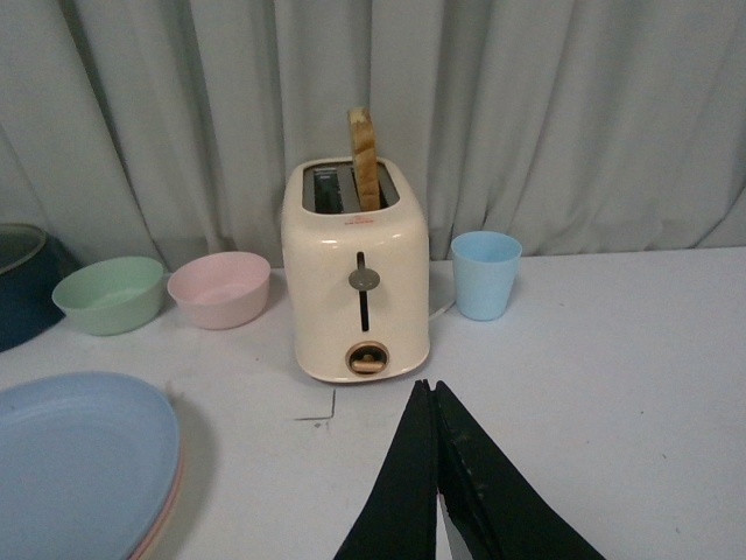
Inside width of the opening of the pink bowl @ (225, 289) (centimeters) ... 10.7 cm
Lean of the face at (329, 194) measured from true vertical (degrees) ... 82°
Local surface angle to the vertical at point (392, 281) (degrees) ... 5°
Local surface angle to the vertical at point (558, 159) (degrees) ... 6°
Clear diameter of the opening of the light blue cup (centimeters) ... 7.8 cm
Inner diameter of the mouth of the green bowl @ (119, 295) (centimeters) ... 10.4 cm
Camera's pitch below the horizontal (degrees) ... 31°
